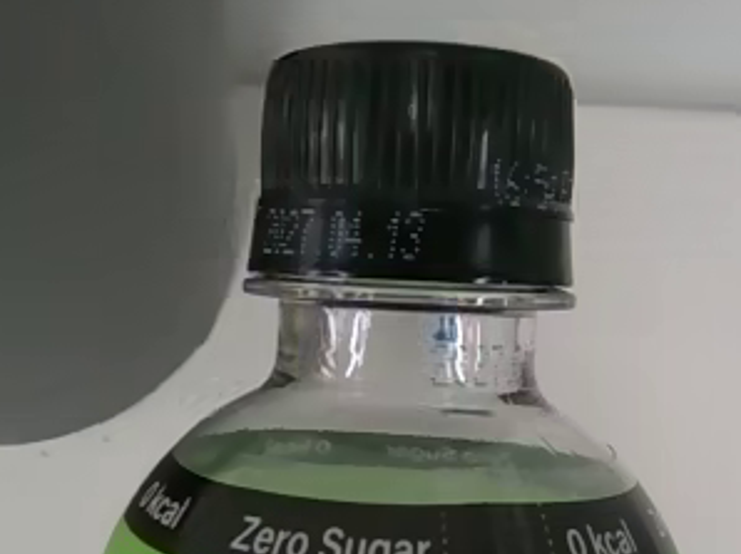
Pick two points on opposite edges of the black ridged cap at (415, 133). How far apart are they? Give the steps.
True size ≈ 2.3 cm
Endpoints: (409, 282), (419, 44)
Apparent size = √((419 − 409)² + (282 − 44)²) = 238 px
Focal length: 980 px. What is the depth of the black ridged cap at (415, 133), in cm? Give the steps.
Distance = focal length × true size / apparent size = 980 × 2.3 / 238 = 9.5 cm
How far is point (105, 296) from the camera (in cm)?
27.3
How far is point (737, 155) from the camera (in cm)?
39.6
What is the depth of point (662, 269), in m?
0.372
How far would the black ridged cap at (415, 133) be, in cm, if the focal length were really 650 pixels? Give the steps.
Distance = focal length × true size / apparent size = 650 × 2.3 / 238 = 6.3 cm
